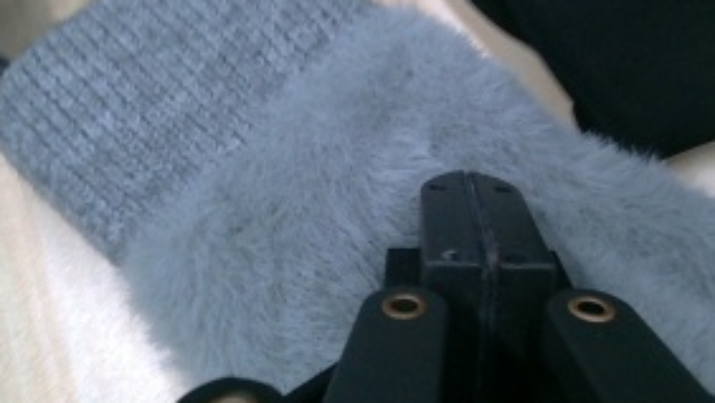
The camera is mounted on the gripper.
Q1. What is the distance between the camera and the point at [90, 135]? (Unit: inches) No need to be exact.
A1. ~5 in.

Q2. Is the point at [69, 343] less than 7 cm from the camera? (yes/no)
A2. No.

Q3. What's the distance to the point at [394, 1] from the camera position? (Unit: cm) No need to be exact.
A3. ~16 cm.

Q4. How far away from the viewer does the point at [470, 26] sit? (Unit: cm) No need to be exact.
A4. ~15 cm.

